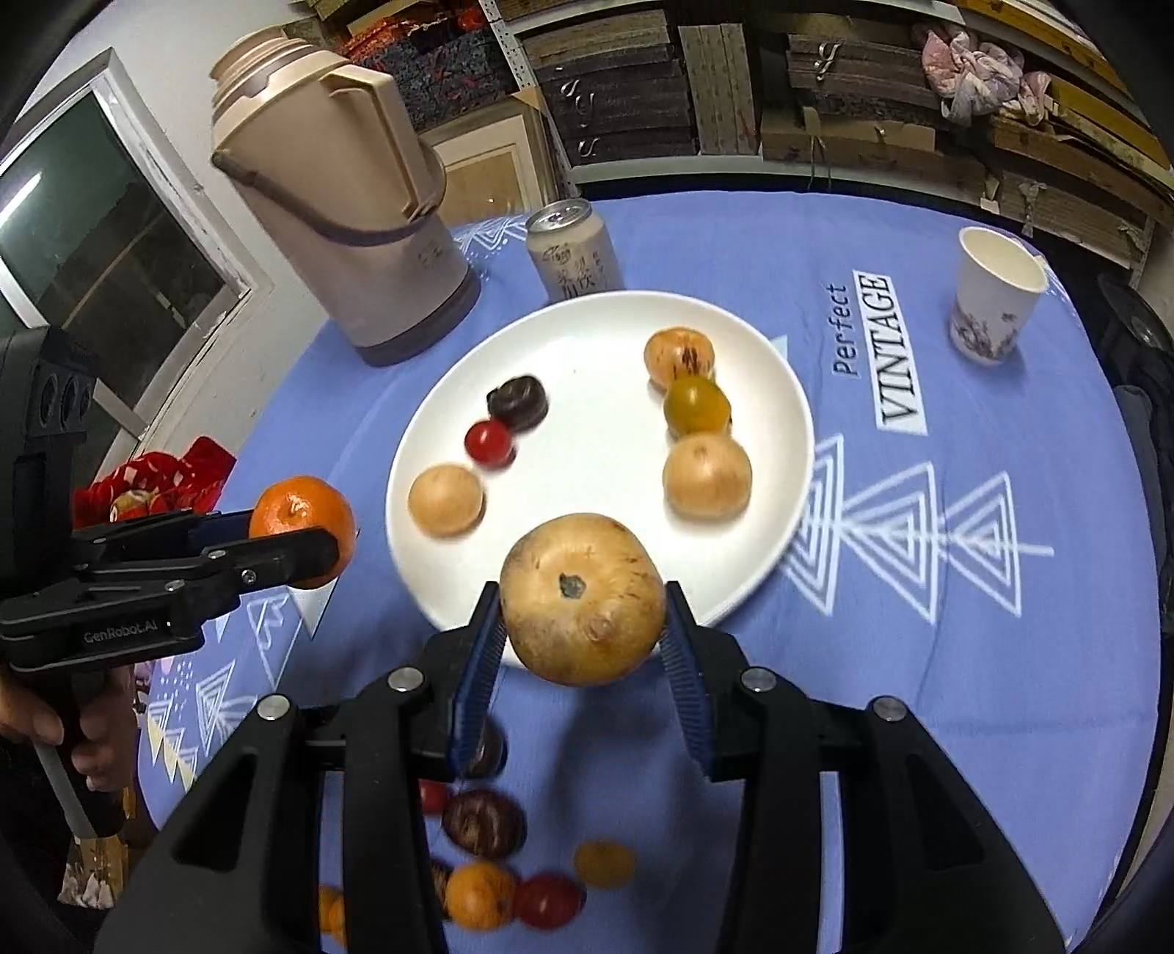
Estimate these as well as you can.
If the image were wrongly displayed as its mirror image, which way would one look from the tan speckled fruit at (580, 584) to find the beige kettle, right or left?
right

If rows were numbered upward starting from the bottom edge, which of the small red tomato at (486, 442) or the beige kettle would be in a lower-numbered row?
the small red tomato

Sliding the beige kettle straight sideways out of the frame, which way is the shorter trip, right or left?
left

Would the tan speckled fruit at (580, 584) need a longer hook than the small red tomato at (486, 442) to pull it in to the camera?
no

